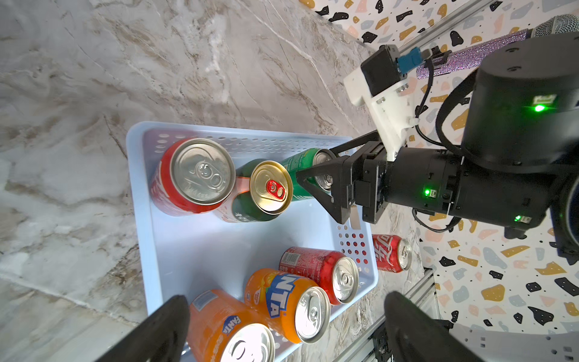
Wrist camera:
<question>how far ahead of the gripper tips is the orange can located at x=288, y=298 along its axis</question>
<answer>about 85 millimetres</answer>
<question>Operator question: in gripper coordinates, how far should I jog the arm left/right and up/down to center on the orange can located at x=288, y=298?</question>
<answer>3 millimetres to the right and 112 millimetres down</answer>
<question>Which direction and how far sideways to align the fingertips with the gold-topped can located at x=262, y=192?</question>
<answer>24 millimetres to the left</answer>
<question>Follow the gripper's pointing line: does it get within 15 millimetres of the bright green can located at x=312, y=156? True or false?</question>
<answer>false</answer>
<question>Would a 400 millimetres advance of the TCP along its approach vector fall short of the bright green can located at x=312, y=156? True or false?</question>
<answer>false</answer>
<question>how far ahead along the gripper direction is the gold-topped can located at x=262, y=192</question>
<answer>about 119 millimetres</answer>
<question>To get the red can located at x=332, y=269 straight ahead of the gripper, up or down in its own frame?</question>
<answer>down</answer>
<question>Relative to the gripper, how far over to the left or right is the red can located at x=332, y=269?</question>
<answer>59 millimetres to the right</answer>
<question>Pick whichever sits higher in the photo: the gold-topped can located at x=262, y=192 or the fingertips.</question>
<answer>the gold-topped can located at x=262, y=192</answer>
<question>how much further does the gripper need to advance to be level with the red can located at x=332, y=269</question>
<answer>about 122 millimetres</answer>
